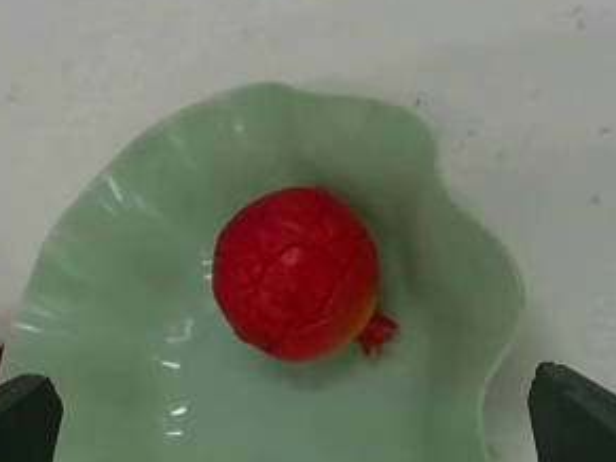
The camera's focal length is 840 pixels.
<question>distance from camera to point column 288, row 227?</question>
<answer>Roughly 12.4 inches from the viewpoint.</answer>
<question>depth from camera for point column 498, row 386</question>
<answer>About 12.7 inches from the camera.</answer>
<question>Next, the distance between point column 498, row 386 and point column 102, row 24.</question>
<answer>Straight line: 12.8 inches.</answer>
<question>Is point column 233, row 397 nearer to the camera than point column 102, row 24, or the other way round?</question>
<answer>The nearer one is point column 233, row 397.</answer>
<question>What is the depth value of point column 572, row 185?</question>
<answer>It's 13.2 inches away.</answer>
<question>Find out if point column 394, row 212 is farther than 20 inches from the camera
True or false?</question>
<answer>false</answer>
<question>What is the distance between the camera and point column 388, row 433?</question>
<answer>Approximately 13.0 inches.</answer>
